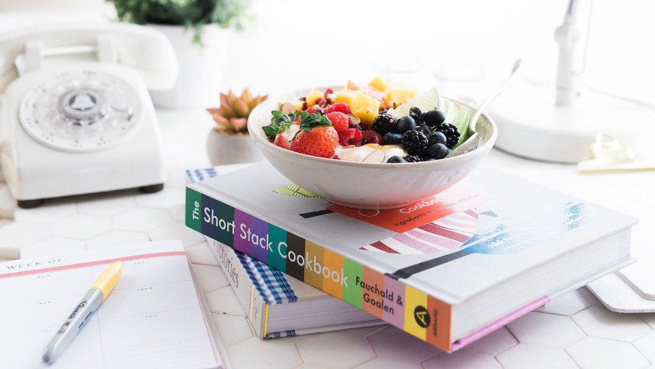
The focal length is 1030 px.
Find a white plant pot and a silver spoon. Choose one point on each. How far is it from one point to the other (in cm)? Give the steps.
White plant pot: pixel (195, 67), depth ~ 125.9 cm
Silver spoon: pixel (476, 116), depth ~ 77.3 cm
Offset across the image ~ 29.0 cm
Depth offset = 125.9 - 77.3 = 48.6 cm
Total distance = sqrt(offset across the image**2 + depth offset**2) = sqrt(29.0**2 + 48.6**2) = 56.6 cm
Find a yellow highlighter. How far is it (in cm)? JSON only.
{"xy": [82, 311], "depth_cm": 69.9}
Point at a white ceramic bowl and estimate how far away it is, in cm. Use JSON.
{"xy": [366, 175], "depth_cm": 69.9}
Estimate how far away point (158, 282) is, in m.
0.759
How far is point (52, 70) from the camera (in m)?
1.011
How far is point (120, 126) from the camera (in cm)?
98.7
